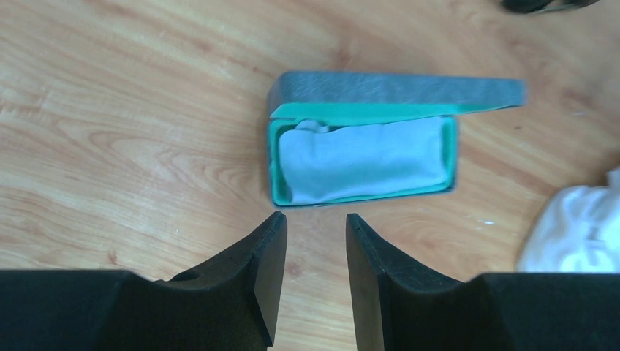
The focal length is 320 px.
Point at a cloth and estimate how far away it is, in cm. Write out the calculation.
Pixel: (375, 159)
Edge pixels: (361, 126), (364, 194)
Apparent span = √((364 - 361)² + (194 - 126)²) = 68 px
Real span ≈ 5.4 cm
Depth = focal length × real span / apparent span = 320 × 5.4 / 68 = 25.4 cm
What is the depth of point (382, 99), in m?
0.171
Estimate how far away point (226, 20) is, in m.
0.222
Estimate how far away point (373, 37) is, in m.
0.254
